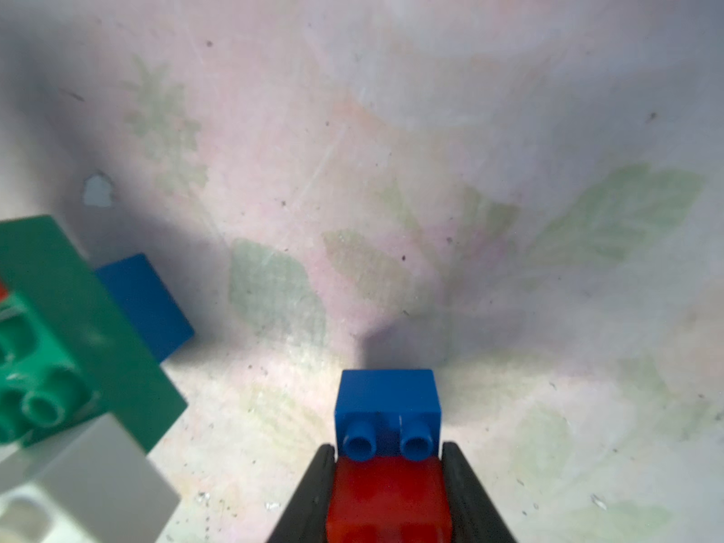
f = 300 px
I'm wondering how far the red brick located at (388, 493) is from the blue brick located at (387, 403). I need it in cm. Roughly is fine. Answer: 2
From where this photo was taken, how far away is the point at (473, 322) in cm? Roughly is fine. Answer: 11
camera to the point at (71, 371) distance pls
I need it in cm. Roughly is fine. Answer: 8
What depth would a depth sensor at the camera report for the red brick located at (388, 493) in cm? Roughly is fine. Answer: 8
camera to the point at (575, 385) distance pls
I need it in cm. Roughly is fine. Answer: 11
